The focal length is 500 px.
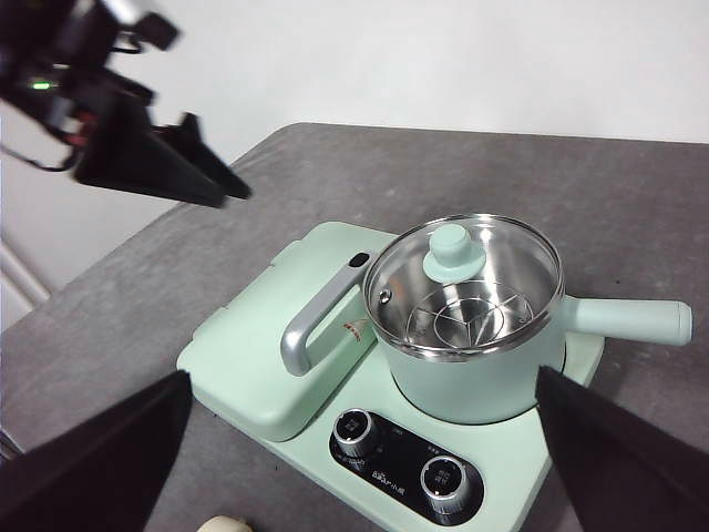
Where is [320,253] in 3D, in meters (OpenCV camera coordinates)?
(-0.049, -0.013, 0.567)

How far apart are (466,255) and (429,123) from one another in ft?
1.994

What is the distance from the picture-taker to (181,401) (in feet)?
0.383

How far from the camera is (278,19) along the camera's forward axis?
38.14 inches

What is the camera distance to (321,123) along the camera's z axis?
1088 millimetres

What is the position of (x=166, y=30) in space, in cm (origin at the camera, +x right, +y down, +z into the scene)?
(-13.4, -15.9, 34.1)

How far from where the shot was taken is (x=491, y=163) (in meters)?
0.778

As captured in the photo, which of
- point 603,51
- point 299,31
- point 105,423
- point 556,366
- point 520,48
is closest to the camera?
point 105,423

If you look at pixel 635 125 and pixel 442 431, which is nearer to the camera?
pixel 442 431

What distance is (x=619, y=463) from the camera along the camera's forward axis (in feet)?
0.288

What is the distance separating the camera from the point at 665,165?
2.147ft

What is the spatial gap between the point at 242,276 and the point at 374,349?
0.319m

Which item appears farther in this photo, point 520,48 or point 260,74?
point 260,74

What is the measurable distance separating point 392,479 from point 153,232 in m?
0.704

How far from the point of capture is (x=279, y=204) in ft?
2.836

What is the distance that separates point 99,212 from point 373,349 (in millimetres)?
1297

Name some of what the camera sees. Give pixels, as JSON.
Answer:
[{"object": "small steamer", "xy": [471, 321]}]

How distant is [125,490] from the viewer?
95 millimetres
